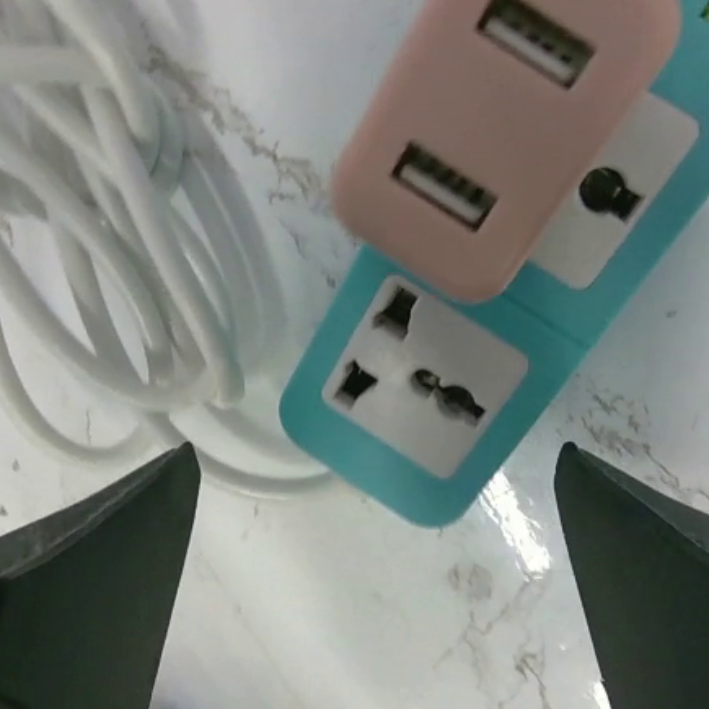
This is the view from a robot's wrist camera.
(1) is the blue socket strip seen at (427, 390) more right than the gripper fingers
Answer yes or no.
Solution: yes
